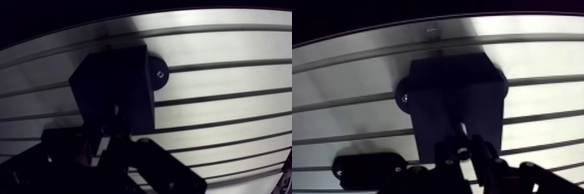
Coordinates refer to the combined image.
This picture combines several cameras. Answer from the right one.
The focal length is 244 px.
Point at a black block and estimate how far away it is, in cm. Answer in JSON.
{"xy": [438, 88], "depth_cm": 17.8}
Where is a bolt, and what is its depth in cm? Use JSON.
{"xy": [461, 134], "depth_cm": 18.4}
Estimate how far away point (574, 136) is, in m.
0.285
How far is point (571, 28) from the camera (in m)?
0.206
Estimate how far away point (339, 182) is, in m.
0.341
